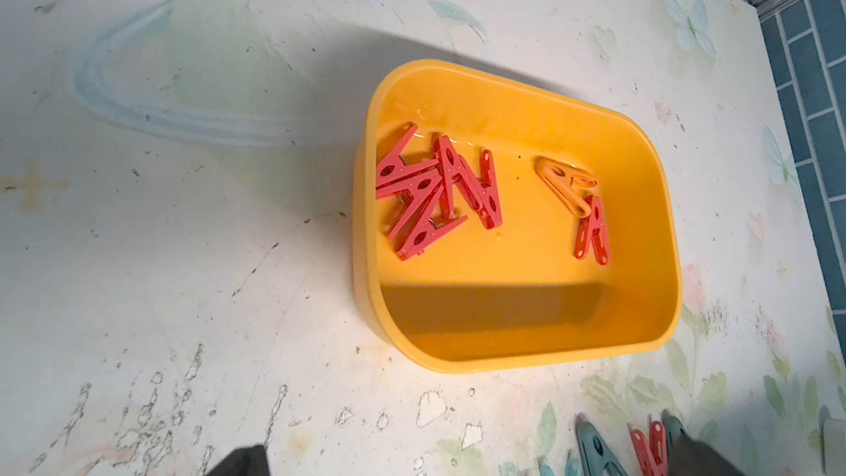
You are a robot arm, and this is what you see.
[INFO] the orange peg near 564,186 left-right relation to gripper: right
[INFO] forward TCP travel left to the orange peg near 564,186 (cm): 26.4
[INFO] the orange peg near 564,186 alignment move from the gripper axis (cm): right by 7.9; down by 6.2
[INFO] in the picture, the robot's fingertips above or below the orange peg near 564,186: below
